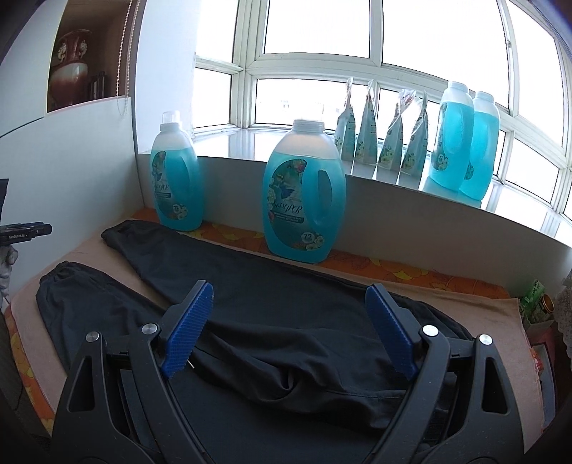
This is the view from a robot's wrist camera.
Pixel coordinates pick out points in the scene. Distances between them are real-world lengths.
Q: Between the spot at (x=188, y=57) and the spot at (x=411, y=348), how far is it? No need to be exact. Tell me briefly.
A: About 951mm.
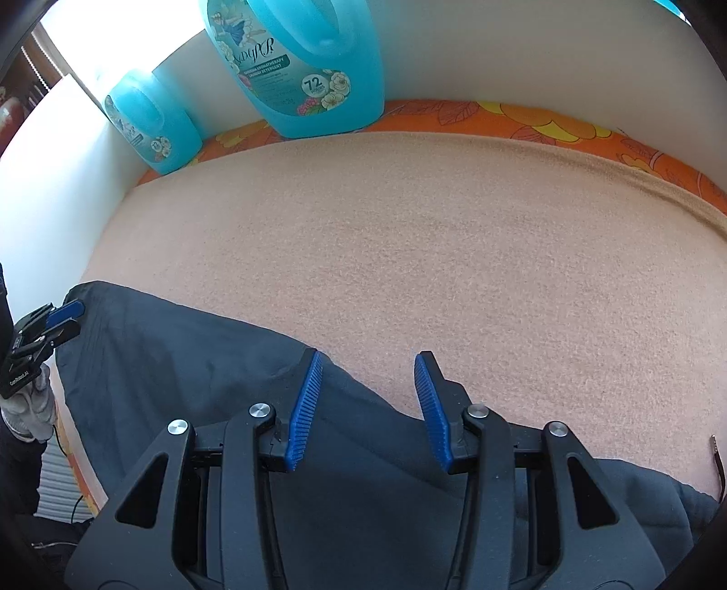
Q: Between the spot at (x=364, y=297) and the spot at (x=440, y=505), how far is it? No need to be exact. Tell me briefly.
A: About 120mm.
